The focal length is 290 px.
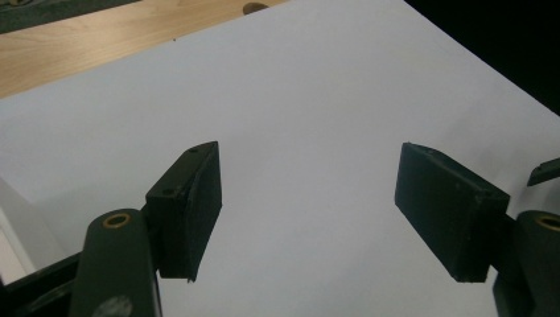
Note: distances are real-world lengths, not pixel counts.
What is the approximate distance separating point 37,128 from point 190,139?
0.12 meters

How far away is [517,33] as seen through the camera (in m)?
0.55

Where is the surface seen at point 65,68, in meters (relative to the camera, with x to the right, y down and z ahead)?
(-0.223, -0.094, 0.295)

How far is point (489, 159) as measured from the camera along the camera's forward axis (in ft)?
1.14

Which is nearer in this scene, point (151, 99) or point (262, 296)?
point (262, 296)

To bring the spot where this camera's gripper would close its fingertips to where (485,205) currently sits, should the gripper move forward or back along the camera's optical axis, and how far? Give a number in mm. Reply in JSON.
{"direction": "back", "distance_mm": 44}

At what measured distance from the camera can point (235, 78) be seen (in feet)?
1.03

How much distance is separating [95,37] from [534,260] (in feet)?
1.33

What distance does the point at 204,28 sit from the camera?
374 millimetres

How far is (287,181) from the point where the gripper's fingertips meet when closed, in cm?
15.7

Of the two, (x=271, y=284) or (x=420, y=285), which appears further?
(x=420, y=285)

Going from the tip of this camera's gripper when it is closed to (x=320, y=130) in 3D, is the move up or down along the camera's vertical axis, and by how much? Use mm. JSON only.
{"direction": "up", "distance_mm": 32}

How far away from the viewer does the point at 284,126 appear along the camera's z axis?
29.9 cm

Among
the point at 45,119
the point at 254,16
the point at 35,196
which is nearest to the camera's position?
the point at 35,196

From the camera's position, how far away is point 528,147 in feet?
1.23

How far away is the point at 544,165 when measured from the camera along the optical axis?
0.28m

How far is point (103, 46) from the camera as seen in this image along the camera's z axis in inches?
12.58

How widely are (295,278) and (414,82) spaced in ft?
1.00

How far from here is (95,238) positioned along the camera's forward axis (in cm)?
6.2

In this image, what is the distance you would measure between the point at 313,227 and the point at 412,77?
0.881 ft

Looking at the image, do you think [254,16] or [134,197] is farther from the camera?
[254,16]

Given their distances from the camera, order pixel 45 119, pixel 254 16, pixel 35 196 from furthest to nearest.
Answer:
pixel 254 16
pixel 45 119
pixel 35 196

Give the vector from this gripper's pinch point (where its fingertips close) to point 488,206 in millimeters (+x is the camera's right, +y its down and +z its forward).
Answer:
(40, 10, -43)

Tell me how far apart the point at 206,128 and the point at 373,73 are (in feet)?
0.76

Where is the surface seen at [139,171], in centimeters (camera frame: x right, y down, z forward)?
(-11.8, 1.0, 24.0)

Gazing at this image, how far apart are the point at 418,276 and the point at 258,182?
164 millimetres

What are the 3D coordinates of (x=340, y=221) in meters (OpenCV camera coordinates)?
(0.054, 0.057, 0.260)
